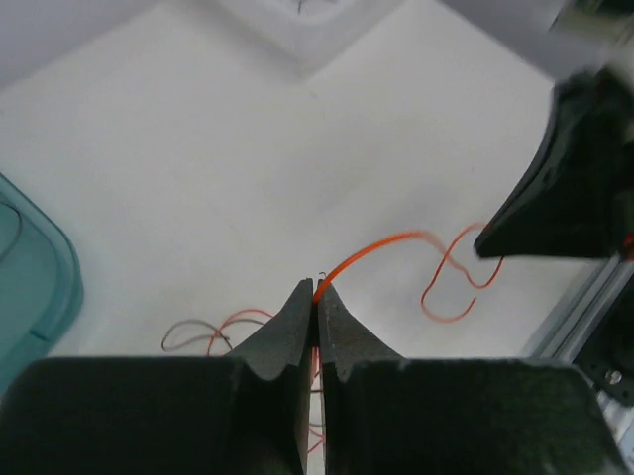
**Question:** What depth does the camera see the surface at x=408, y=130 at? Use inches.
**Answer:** Around 21.0in.

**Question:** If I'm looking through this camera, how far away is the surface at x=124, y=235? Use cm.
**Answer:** The surface at x=124, y=235 sits about 45.4cm away.

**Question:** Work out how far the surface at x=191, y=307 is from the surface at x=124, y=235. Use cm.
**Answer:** Roughly 12.2cm in a straight line.

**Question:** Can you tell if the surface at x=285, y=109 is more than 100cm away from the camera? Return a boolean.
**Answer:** false

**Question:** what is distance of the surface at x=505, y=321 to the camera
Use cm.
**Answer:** Depth: 44.8cm.

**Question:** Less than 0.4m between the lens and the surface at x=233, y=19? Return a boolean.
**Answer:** false

